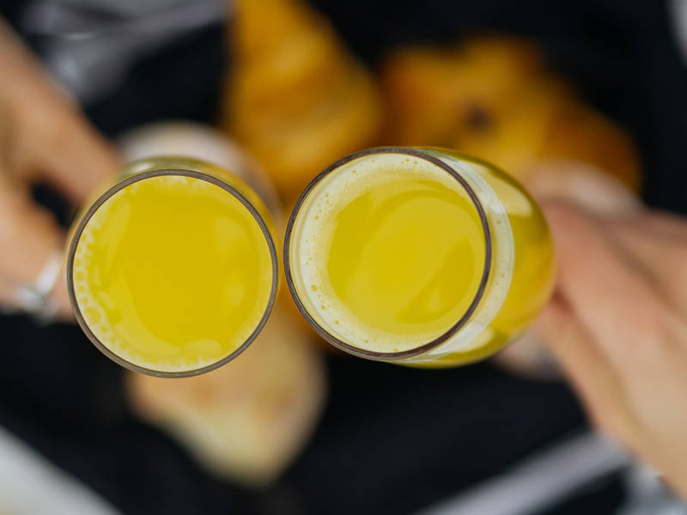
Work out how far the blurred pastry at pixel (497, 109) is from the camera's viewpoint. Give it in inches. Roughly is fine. 17
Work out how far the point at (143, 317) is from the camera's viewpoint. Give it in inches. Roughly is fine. 11
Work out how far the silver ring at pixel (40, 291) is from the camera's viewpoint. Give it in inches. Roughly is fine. 13
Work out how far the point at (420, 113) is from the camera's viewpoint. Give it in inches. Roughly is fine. 17
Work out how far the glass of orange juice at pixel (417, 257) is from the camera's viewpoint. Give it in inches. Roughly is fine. 11
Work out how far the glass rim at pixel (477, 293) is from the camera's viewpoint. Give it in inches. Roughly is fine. 10
